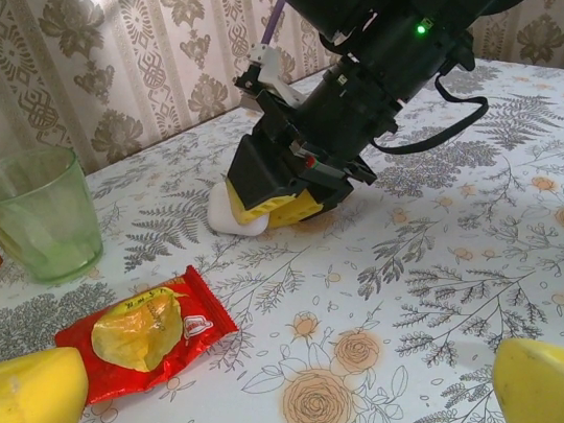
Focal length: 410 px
Does the point at <363, 119> lie farther from the camera than the point at <508, 121>? Yes or no?
No
Order the point at <21, 365> and the point at <438, 56> by distance to the camera: which is closest?
The point at <21, 365>
The point at <352, 67> and the point at <508, 121>: distance?
29.5 cm
If you measured from the camera, would the point at <352, 250> or the point at <392, 21> be closer?
The point at <392, 21>
